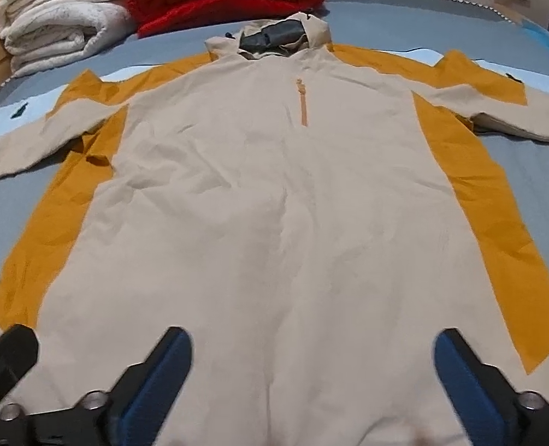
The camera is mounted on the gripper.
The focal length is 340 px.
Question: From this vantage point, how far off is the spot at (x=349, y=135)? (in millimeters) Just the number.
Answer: 406

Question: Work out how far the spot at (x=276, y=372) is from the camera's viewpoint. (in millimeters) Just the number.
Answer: 224

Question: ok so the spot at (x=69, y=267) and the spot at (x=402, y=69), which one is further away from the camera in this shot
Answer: spot at (x=402, y=69)

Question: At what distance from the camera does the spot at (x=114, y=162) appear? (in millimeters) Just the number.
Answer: 418

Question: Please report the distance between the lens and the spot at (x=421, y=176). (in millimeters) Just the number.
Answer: 343

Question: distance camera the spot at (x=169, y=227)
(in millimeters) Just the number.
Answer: 325

